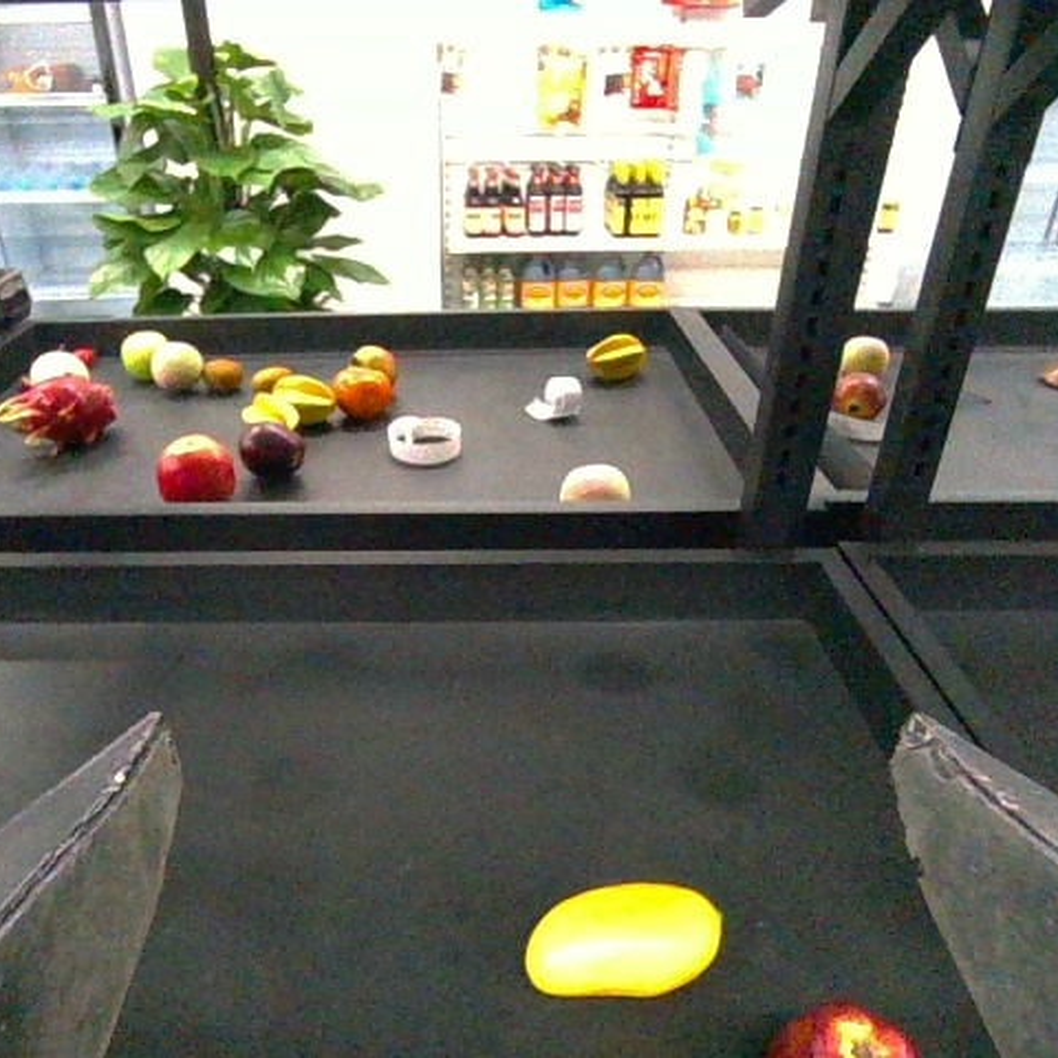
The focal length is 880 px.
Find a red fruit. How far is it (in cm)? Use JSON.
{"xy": [65, 408], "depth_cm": 126.2}
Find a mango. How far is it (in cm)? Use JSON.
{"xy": [633, 937], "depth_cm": 52.7}
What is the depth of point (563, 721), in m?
0.746
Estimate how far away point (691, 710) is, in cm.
75.1
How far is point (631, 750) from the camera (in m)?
0.714
